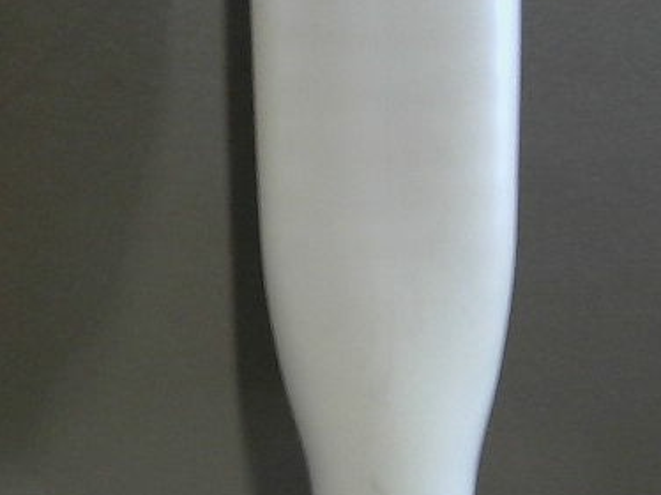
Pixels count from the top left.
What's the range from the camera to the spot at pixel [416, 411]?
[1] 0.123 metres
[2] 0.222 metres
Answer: 1
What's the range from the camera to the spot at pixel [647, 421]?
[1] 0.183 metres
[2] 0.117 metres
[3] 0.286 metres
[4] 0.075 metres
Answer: 1
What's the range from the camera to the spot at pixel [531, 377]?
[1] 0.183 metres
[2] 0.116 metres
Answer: 1
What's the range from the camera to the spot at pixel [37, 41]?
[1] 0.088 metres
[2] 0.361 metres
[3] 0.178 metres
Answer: 3
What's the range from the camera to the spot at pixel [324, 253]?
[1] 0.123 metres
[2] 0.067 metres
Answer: 1
